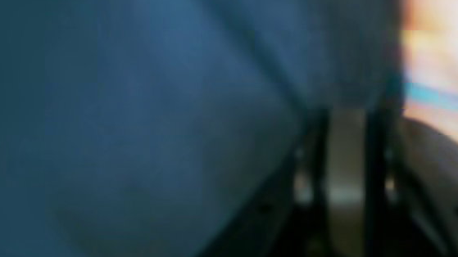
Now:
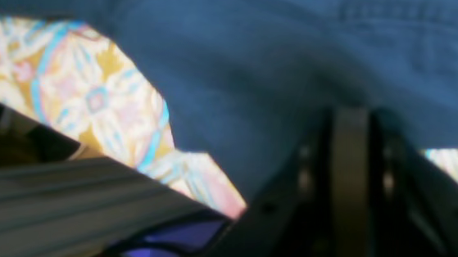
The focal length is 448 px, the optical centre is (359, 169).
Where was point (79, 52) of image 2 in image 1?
out of view
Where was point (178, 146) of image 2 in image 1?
out of view
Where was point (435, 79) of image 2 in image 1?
out of view
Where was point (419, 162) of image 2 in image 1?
on the gripper
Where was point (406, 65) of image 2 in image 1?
out of view
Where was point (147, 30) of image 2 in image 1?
out of view
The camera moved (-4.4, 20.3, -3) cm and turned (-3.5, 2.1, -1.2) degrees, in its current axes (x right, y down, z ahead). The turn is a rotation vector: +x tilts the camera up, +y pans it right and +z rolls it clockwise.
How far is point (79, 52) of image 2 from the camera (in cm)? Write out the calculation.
In image 1: out of view, so can't triangulate
Depth by eye: about 23.2 cm
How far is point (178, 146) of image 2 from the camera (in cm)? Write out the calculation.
In image 1: out of view, so can't triangulate
Depth by eye: about 21.0 cm
